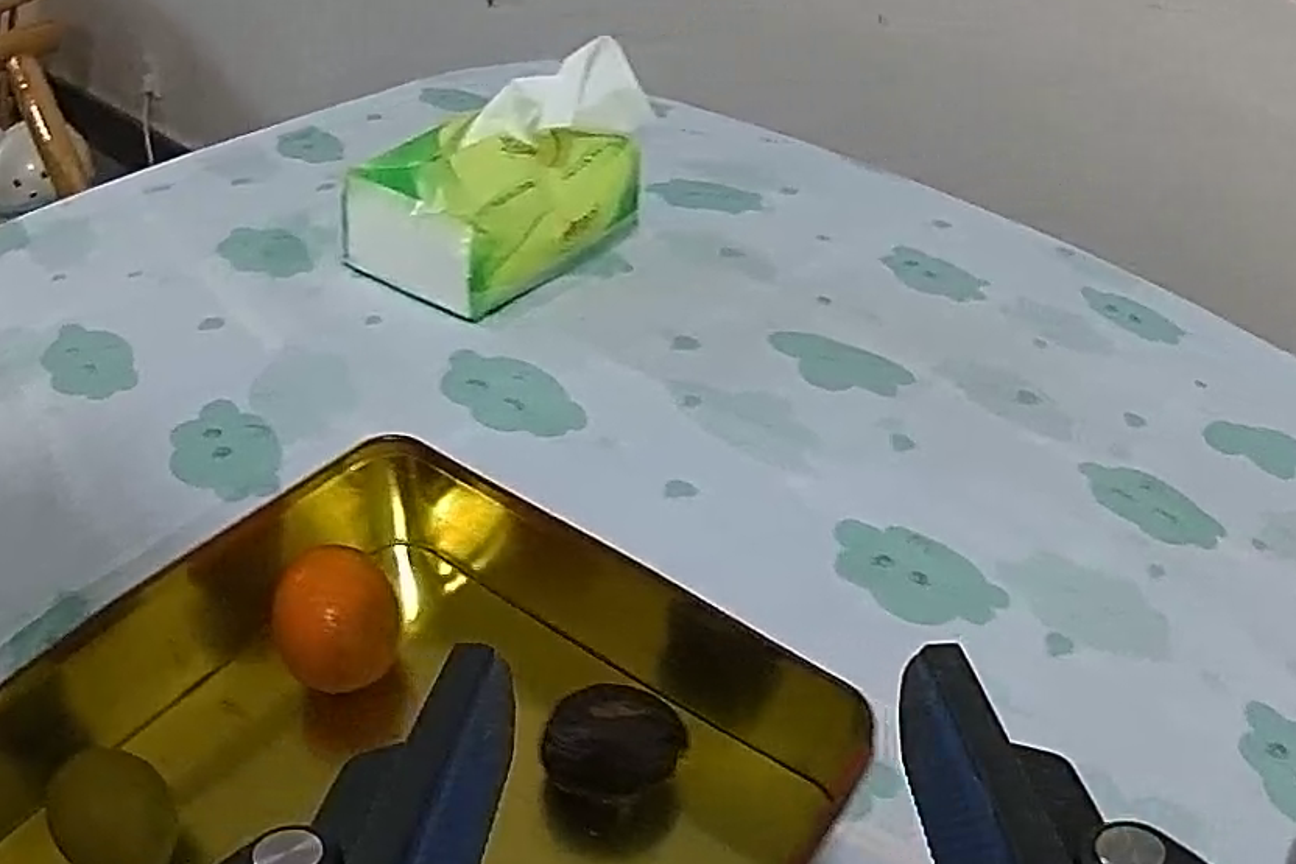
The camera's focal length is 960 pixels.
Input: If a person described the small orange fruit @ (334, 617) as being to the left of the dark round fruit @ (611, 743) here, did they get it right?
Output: Yes.
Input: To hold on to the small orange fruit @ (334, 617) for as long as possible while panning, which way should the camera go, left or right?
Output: Left.
